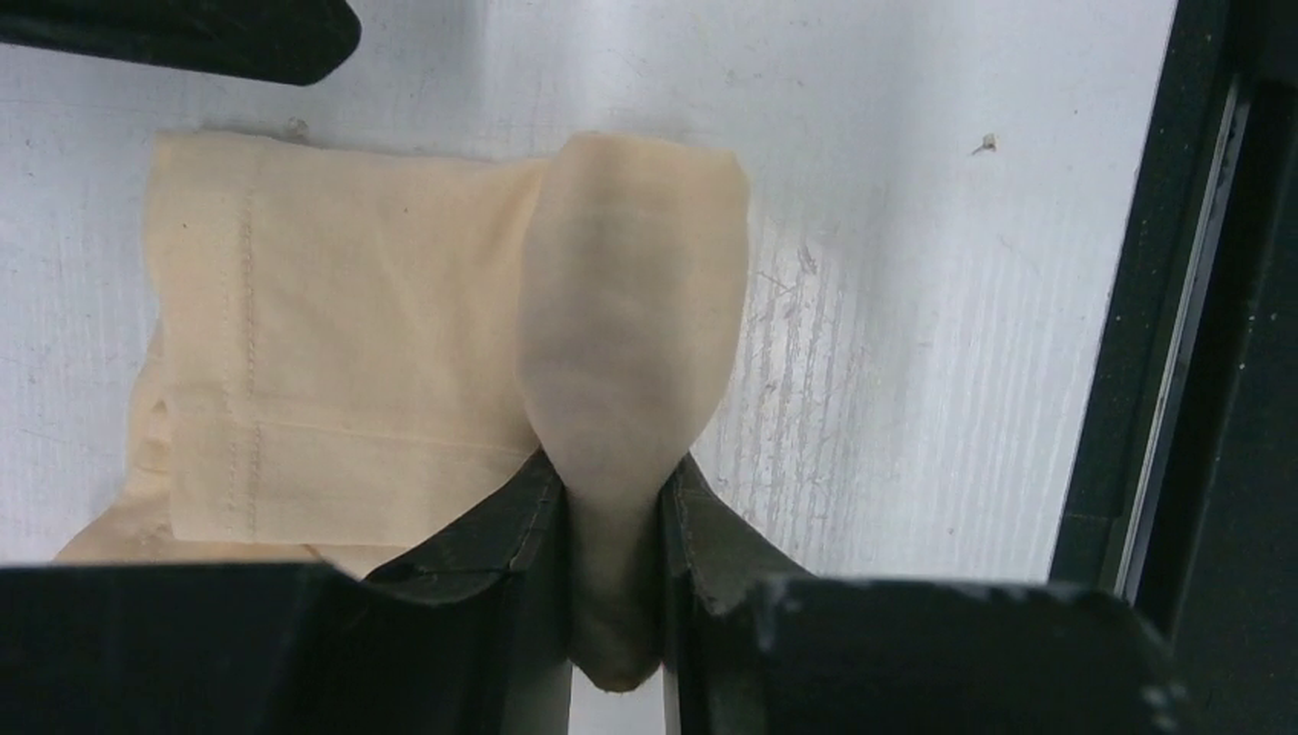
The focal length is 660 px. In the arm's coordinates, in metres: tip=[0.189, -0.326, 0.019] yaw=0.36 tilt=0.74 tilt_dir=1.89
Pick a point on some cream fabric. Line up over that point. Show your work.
Cream fabric: at (375, 279)
Going straight down, the gripper lands at: (622, 451)
Gap right in the picture ≈ -0.052 m
Gap up in the picture ≈ 0.038 m
Picture right, in the arm's axes = (cos(yaw), sin(yaw)) = (cos(0.36), sin(0.36)) = (0.936, 0.352)
Picture up, in the arm's axes = (-sin(yaw), cos(yaw)) = (-0.352, 0.936)
Move = gap right × picture right + gap up × picture up = -0.052 × (0.936, 0.352) + 0.038 × (-0.352, 0.936) = (-0.062, 0.017) m
Goal = tip + move = (0.189, -0.326) + (-0.062, 0.017) = (0.127, -0.309) m
Length of the move = √((-0.062)² + 0.017²) = 0.064 m
Already lined up (within 0.02 m)? 0.064 ≥ 0.02, so no
